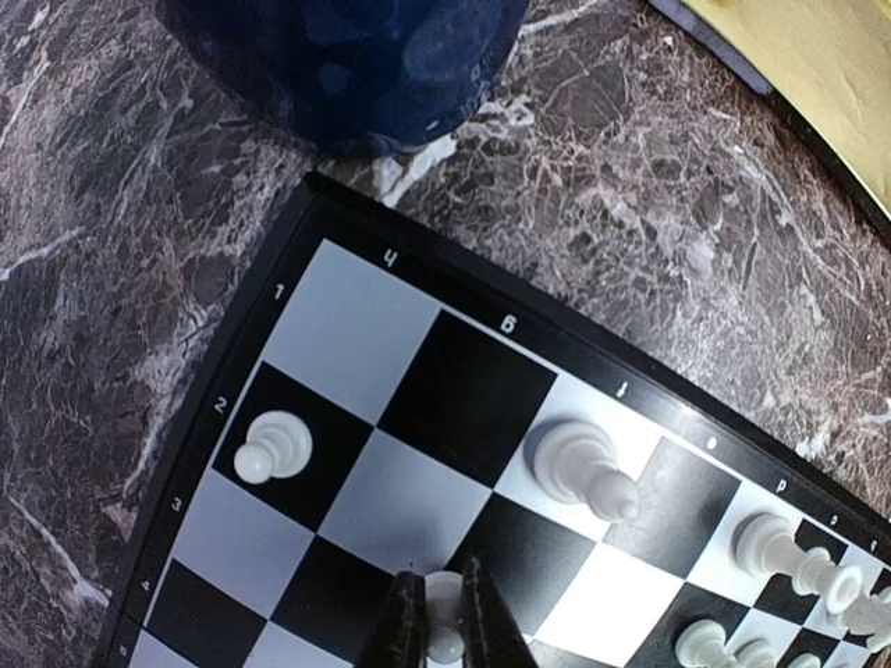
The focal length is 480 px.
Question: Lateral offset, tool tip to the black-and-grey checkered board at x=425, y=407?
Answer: left by 0.5 centimetres

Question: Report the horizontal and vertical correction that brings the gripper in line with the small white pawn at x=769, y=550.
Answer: right by 8.8 centimetres, then down by 0.5 centimetres

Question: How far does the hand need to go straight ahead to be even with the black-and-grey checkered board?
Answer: 3.1 centimetres

